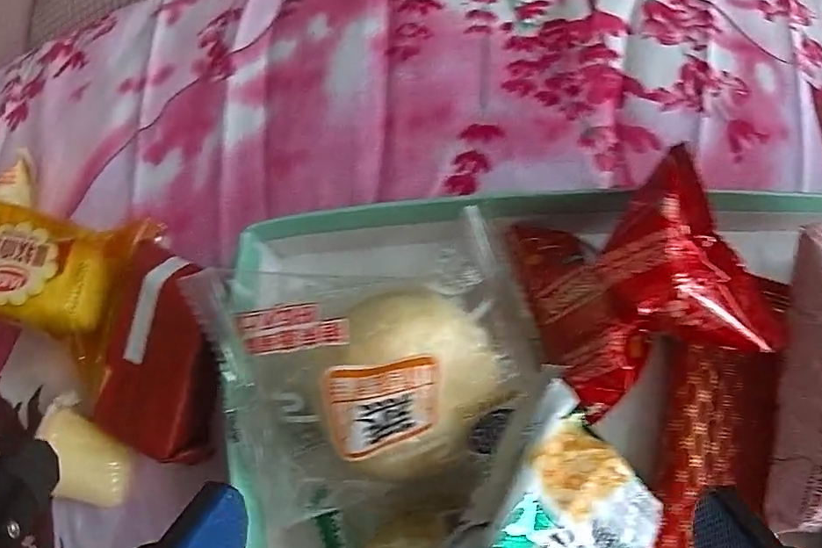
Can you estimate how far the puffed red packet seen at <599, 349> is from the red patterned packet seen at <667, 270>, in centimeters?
3.1cm
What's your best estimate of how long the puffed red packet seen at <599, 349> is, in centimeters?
6.7cm
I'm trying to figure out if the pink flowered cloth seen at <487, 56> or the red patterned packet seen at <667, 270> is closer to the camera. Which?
the red patterned packet
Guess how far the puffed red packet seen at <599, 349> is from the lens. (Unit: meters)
0.158m
